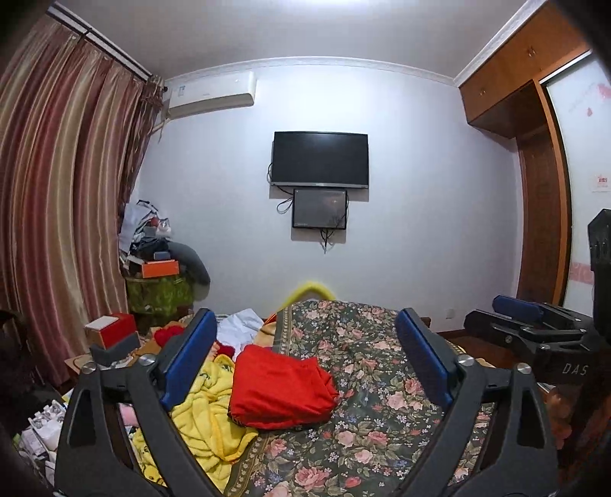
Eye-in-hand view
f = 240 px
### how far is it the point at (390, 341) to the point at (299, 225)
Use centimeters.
Looks like 116.4cm.

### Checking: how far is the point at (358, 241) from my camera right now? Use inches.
71.4in, roughly.

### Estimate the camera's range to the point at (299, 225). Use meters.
The camera is 1.750m from the point at (299, 225).

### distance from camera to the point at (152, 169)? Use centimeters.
I'd say 185.9cm.

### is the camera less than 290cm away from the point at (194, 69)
yes

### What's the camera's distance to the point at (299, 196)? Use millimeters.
Around 1735mm.

